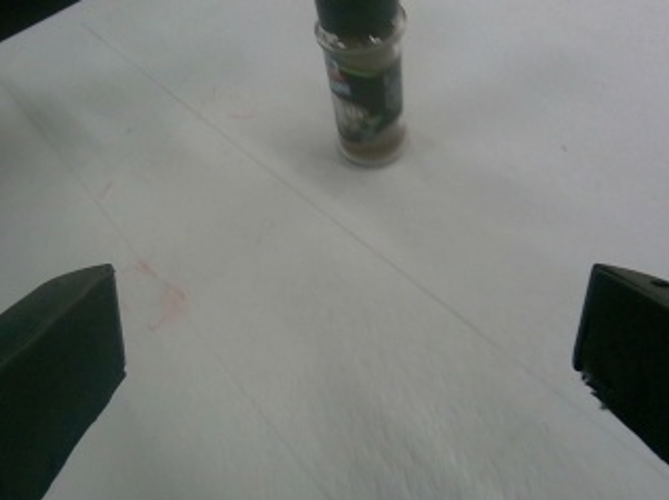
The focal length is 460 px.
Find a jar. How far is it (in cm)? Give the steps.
Position in the image: (366, 89)
Edge pixels: (330, 83), (402, 83)
Size in the image = 402 - 330 = 72 px
True size ≈ 3.6 cm
Depth = focal length · true size / size in the image = 460 · 3.6 / 72 = 23.0 cm
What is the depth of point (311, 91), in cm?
31.7
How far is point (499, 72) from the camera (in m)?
0.292
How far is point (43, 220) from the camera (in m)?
0.295
